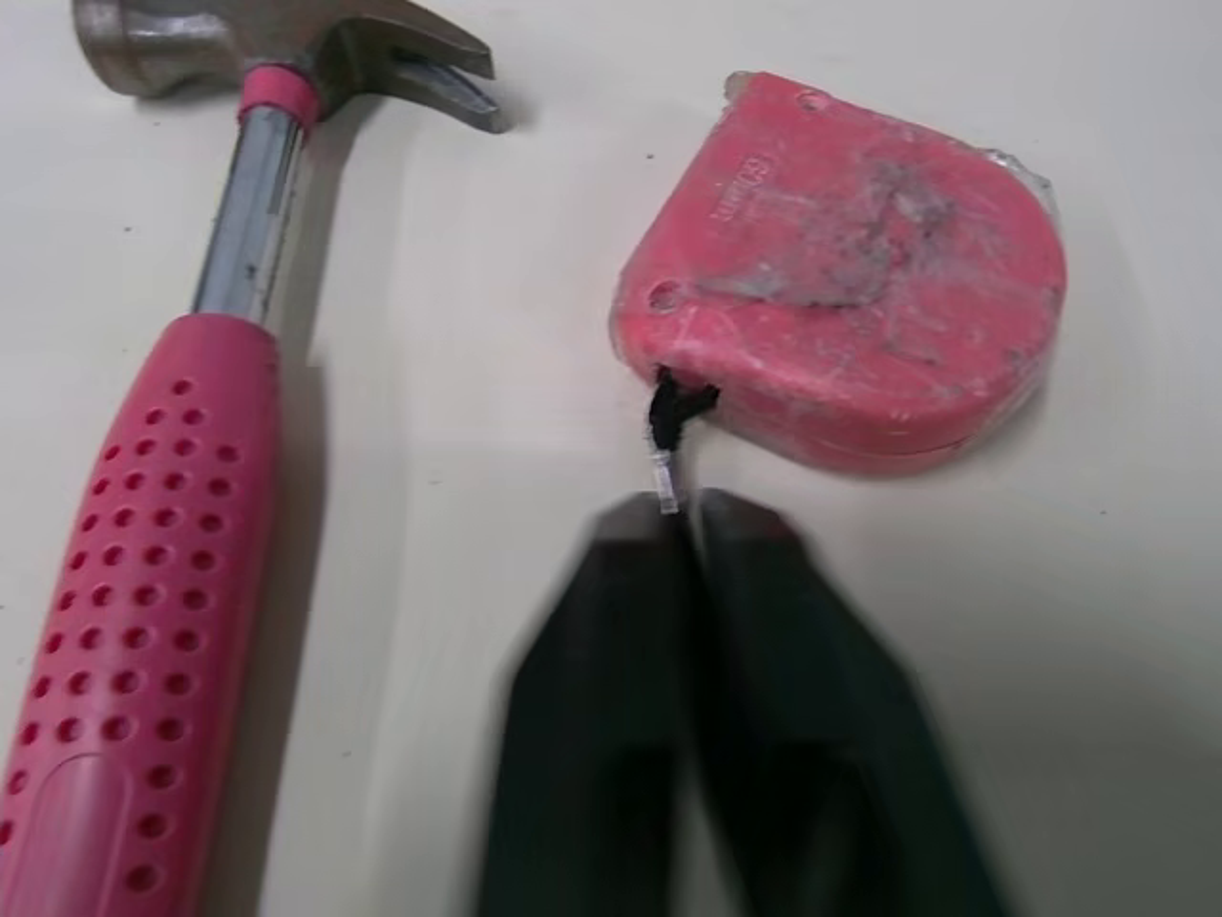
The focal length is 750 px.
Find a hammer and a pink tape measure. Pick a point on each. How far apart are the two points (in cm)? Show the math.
Hammer: pixel (170, 556), depth ≈ 8.6 cm
Pink tape measure: pixel (850, 289), depth ≈ 10.0 cm
Gap in the image plane ≈ 8.9 cm
Depth gap = 10.0 - 8.6 = 1.4 cm
Total distance = √(gap in the image plane² + depth gap²) = √(8.9² + 1.4²) = 9.0 cm
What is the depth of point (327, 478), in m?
0.104
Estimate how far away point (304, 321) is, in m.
0.116
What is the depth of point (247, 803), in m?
0.086
